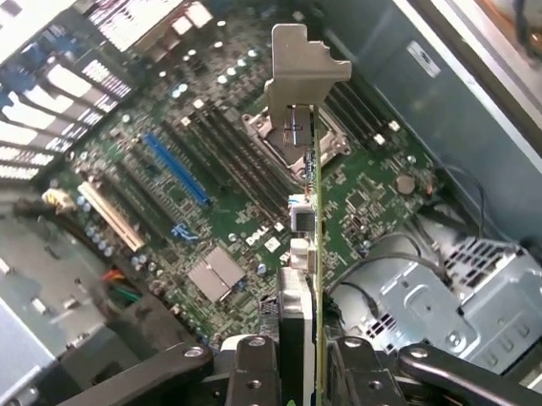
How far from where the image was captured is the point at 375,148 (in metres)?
0.380

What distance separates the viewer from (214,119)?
39.4 centimetres

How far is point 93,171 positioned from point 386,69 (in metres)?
0.315

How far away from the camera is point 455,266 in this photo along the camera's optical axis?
0.381 metres

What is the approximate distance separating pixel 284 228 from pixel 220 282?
3.43 inches

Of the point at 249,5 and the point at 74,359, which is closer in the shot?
the point at 74,359

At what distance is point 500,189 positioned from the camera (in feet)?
1.064

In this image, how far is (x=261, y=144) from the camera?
0.396 meters

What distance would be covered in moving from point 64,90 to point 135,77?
3.40 inches

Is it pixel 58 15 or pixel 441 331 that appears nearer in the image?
pixel 58 15

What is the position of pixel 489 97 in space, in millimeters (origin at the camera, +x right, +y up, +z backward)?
(146, 70, -245)

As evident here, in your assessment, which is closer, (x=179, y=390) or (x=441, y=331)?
(x=179, y=390)

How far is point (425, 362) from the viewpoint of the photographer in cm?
9.4

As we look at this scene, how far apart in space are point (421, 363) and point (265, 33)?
377mm

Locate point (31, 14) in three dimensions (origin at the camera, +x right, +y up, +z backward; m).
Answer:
(-0.156, 0.123, -0.244)

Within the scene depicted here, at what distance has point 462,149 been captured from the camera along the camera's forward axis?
0.331 metres

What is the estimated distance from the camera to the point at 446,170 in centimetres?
39.2

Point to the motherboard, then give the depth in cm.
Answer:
(356,196), 39.9 cm

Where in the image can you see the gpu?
[311, 245]
